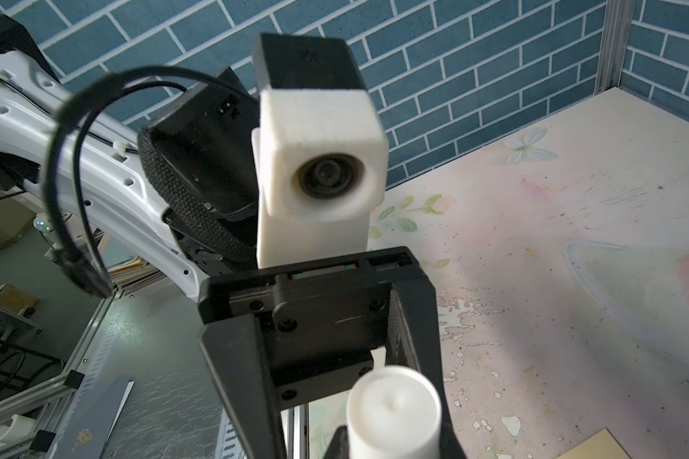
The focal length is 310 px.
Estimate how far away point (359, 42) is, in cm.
54.0
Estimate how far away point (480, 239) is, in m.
0.508
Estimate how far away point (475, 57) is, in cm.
59.4
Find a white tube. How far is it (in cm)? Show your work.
Pixel: (391, 415)
Opposite edges: (348, 445), (439, 445)
Size in the image = 439 - 348 = 91 px
Physical size ≈ 2.1 cm
Depth = focal length * physical size / size in the image = 310 * 2.1 / 91 = 7.2 cm
